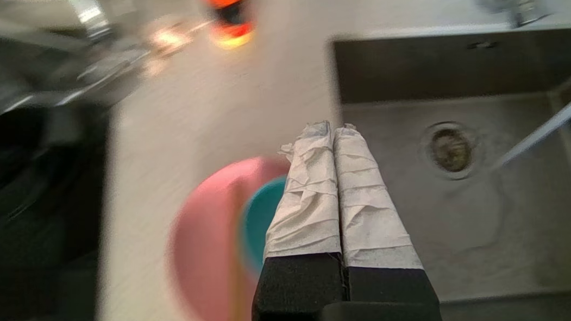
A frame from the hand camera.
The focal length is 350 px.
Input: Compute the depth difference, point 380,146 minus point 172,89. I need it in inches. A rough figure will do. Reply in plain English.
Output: Point 380,146 is farther from the camera than point 172,89 by 9 in.
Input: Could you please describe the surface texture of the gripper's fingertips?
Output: They look wrinkled and creased, as if wrapped in layers of whitish tape.
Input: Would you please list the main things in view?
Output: Sink, countertop, pink dish, teal round item, orange object, gripper fingers
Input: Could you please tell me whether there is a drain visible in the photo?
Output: Yes, a round drain is visible.
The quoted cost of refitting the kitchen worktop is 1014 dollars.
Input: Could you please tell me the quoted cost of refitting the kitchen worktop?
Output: The quoted cost is 1014 dollars.
